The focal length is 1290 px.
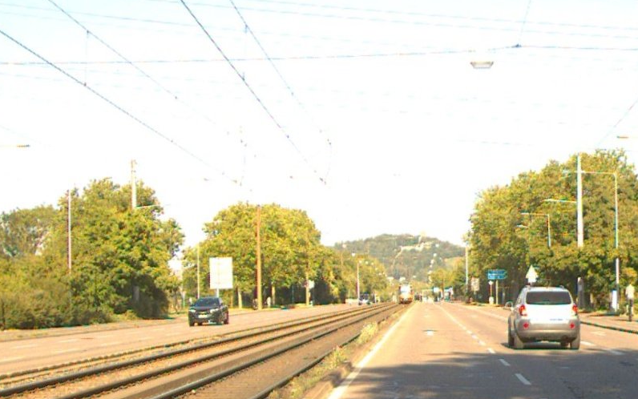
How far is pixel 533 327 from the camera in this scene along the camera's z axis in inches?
1349

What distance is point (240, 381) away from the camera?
2623cm

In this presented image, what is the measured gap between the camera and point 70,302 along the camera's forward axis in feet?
254

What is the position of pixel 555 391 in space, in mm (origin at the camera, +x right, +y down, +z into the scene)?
(3733, 2902, 20199)

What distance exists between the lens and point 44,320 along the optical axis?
7333cm

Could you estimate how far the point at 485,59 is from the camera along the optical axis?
37.2m

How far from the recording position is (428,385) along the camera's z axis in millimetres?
21961

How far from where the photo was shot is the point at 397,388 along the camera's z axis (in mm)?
21436

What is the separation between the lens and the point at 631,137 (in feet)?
202

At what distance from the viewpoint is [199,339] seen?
46271 millimetres
